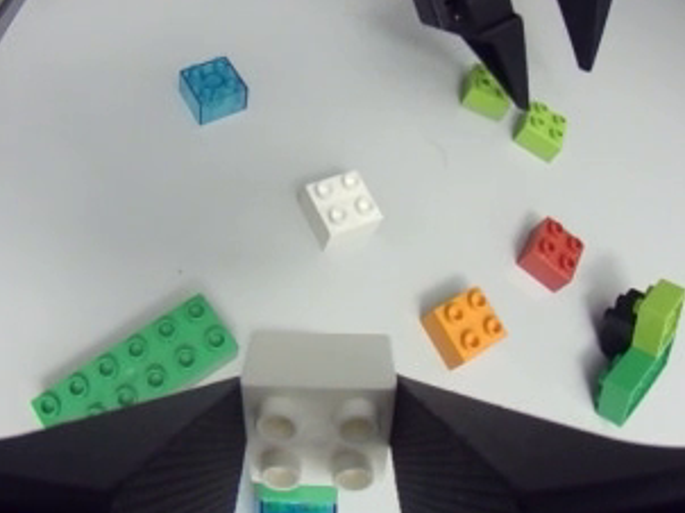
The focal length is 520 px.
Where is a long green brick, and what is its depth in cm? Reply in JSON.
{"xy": [633, 371], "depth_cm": 24.7}
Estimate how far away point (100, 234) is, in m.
0.252
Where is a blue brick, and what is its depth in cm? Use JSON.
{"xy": [212, 85], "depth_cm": 28.3}
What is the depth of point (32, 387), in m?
0.212
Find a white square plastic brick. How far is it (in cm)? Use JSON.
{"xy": [341, 212], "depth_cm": 26.3}
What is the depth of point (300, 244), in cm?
27.4
